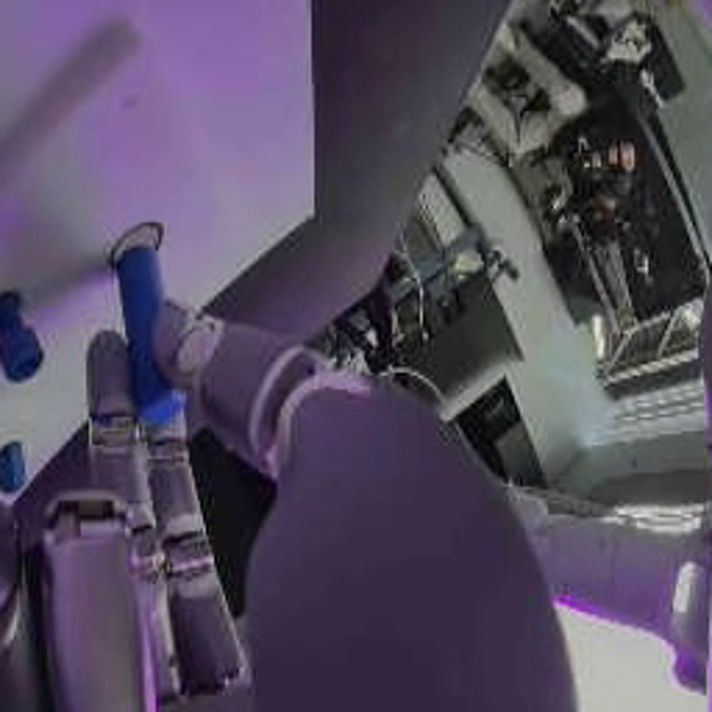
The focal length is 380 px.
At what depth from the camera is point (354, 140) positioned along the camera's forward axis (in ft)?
0.670

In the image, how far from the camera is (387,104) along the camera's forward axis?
196 mm

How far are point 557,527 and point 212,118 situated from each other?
1.592ft

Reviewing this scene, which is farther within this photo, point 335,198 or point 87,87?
point 335,198

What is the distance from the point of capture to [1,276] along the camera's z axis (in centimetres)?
7.5

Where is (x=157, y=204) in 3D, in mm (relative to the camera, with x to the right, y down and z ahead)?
(-66, -46, 119)

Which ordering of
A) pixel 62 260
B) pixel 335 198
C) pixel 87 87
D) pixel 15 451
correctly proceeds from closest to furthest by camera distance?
1. pixel 87 87
2. pixel 62 260
3. pixel 15 451
4. pixel 335 198

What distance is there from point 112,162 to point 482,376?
1570 mm

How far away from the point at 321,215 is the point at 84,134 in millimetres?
188

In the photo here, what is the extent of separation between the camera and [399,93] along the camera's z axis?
19.4 centimetres

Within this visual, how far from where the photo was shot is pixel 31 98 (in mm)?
57

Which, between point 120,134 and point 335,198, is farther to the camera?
point 335,198

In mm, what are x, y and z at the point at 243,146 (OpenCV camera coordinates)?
(-39, -67, 136)

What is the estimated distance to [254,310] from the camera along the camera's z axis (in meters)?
0.308

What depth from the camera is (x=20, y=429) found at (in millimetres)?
136

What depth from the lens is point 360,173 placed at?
24.7 centimetres

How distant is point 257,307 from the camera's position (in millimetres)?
311

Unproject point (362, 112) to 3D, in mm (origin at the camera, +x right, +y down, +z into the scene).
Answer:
(8, -100, 187)

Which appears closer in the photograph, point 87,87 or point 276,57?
point 87,87

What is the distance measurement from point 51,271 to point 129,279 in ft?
0.089

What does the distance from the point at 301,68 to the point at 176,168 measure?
0.175 feet

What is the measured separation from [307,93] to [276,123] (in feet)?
0.051

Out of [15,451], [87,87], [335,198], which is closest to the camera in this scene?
[87,87]
